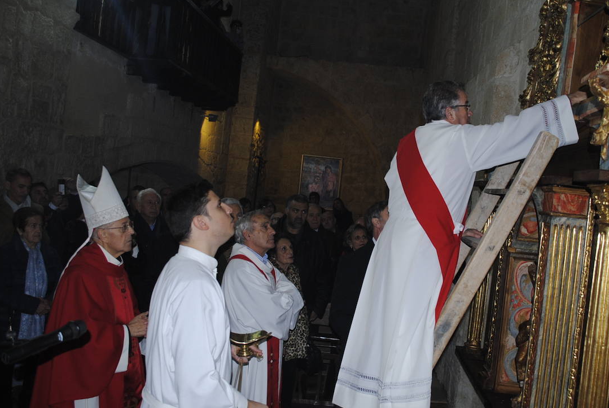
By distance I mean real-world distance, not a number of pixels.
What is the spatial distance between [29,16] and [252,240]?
3636 mm

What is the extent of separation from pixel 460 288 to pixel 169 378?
113 cm

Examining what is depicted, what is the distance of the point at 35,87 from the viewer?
596 centimetres

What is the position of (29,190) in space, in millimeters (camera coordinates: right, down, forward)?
(-2336, -116, 5316)

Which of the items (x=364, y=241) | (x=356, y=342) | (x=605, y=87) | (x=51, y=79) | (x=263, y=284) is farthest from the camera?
(x=51, y=79)

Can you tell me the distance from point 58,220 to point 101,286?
8.90ft

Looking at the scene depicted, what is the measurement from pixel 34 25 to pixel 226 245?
9.74 feet

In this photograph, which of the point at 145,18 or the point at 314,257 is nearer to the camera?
the point at 314,257

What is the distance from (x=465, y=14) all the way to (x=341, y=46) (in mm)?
8365

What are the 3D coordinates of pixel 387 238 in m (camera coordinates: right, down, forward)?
(0.35, 0.15, 2.57)

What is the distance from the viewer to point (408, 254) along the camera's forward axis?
95.8 inches

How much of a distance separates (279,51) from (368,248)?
12.3 meters

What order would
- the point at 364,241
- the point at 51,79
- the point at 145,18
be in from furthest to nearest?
the point at 145,18, the point at 51,79, the point at 364,241

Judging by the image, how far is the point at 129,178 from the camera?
9418mm

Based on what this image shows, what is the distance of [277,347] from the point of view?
3.78 m

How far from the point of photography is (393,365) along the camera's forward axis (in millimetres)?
2306

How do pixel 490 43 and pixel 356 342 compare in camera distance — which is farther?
pixel 490 43

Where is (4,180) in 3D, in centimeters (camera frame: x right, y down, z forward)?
(-265, -21, 554)

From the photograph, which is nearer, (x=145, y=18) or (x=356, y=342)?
(x=356, y=342)

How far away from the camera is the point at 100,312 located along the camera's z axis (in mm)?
3081

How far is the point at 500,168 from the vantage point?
2803mm

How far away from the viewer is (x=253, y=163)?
13.9 meters

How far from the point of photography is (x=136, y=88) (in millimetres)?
8504
